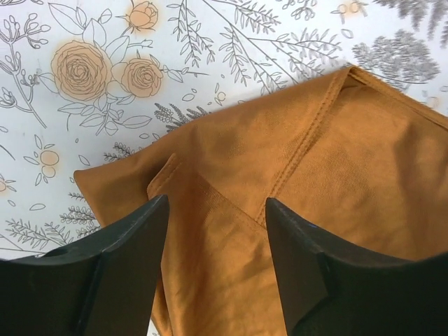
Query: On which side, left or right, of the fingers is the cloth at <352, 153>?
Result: right
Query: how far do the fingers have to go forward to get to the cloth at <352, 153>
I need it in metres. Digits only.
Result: 0.064
